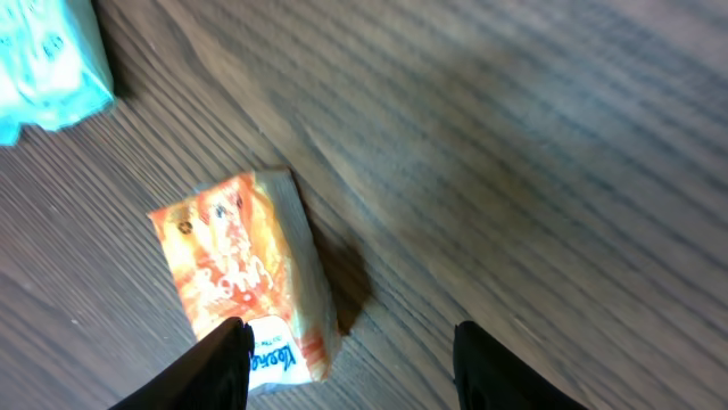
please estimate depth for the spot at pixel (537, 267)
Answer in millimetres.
125 mm
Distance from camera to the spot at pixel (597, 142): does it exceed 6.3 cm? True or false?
true
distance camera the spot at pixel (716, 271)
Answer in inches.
4.4 in
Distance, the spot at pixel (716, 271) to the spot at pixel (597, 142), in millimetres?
53 mm
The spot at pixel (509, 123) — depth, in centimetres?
12.0 cm
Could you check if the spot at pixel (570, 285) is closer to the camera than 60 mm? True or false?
false
